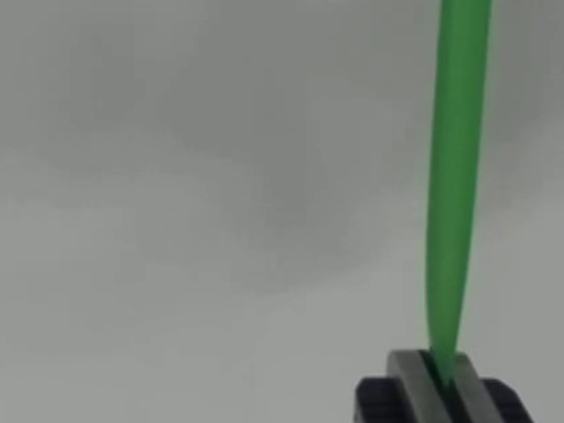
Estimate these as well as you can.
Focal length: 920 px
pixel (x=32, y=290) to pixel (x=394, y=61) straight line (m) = 0.097
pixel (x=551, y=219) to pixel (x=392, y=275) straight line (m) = 0.036
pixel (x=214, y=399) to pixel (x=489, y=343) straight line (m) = 0.064
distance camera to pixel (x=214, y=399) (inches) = 8.2
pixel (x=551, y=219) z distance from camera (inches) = 8.0
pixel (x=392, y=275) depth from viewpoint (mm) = 206
